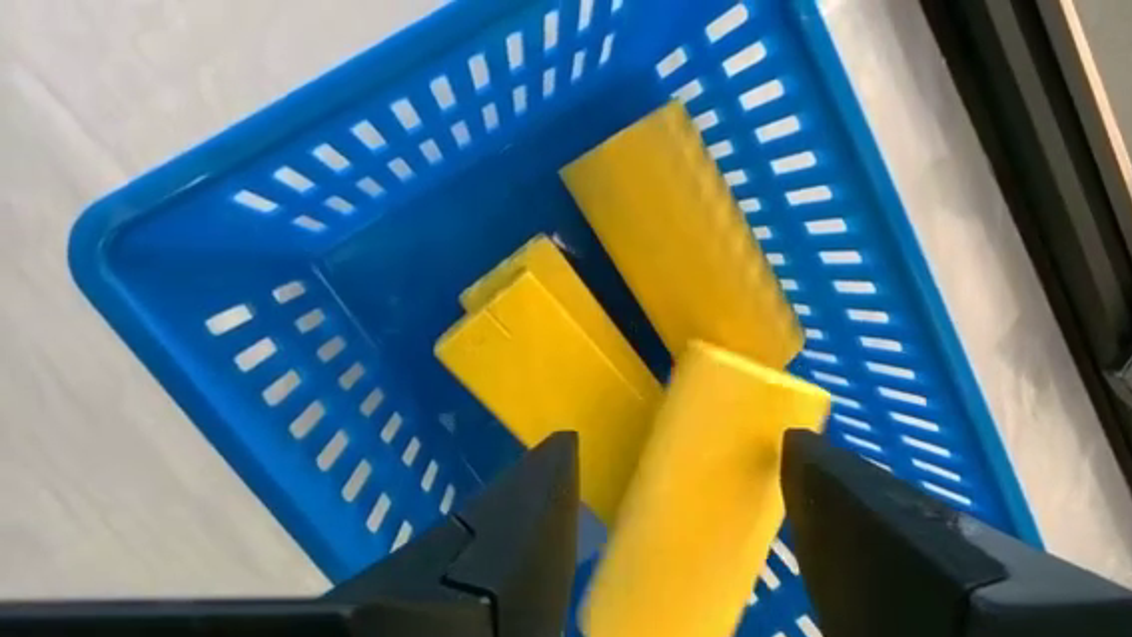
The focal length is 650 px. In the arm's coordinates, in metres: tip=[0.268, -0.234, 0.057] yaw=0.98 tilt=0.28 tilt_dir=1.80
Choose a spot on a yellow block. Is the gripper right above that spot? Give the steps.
Yellow block: pixel (703, 510)
Going straight down, the gripper lands at: (695, 460)
Gap right in the picture ≈ 0.001 m
Gap up in the picture ≈ -0.009 m
Picture right, in the arm's axes = (cos(yaw), sin(yaw)) = (cos(0.98), sin(0.98)) = (0.557, 0.830)
Picture up, in the arm's axes = (-sin(yaw), cos(yaw)) = (-0.830, 0.557)
Move = gap right × picture right + gap up × picture up = 0.001 × (0.557, 0.830) + (-0.009) × (-0.830, 0.557) = (0.008, -0.004) m
New position = tip + move = (0.268, -0.234) + (0.008, -0.004) = (0.276, -0.238) m
Distance to move = √(0.008² + (-0.004)²) = 0.009 m
Lined up (within 0.02 m)? 0.009 < 0.02, so yes
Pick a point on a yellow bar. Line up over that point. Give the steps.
Yellow bar: pixel (530, 362)
Going straight down, the gripper lands at: (695, 460)
Gap right in the picture ≈ -0.027 m
Gap up in the picture ≈ 0.015 m
Picture right, in the arm's axes = (cos(yaw), sin(yaw)) = (cos(0.98), sin(0.98)) = (0.557, 0.830)
Picture up, in the arm's axes = (-sin(yaw), cos(yaw)) = (-0.830, 0.557)
Move = gap right × picture right + gap up × picture up = -0.027 × (0.557, 0.830) + 0.015 × (-0.830, 0.557) = (-0.027, -0.014) m
New position = tip + move = (0.268, -0.234) + (-0.027, -0.014) = (0.241, -0.248) m
Distance to move = √((-0.027)² + (-0.014)²) = 0.030 m
Lined up already (within 0.02 m)? 0.030 ≥ 0.02, so no
